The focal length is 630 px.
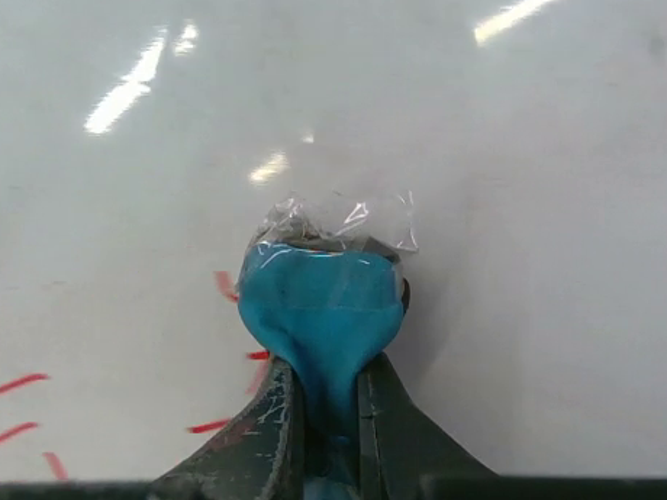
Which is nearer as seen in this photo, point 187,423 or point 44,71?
point 44,71

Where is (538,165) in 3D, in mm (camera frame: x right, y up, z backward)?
(42, 17, -127)

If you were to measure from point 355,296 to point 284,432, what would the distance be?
1.30 inches

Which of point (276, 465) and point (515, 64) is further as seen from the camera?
point (515, 64)

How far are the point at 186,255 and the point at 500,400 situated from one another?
0.266 ft

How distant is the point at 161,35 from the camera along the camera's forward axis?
13.0 cm

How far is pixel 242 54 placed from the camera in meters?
0.129

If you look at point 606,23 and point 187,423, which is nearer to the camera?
point 606,23

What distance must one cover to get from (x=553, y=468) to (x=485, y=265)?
0.056 metres

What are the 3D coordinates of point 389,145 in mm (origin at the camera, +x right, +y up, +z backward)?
(12, 21, -131)

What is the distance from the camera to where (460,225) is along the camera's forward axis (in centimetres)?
13.4

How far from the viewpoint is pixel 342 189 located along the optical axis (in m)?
0.135

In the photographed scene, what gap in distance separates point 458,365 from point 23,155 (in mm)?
110

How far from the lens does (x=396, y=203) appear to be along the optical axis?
134mm

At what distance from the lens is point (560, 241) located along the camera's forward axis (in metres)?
0.132

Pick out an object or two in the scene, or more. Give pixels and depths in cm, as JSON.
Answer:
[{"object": "whiteboard", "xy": [616, 141], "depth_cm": 12.3}]

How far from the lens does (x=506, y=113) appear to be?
0.125 meters

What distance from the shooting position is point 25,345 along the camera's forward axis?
16.1cm
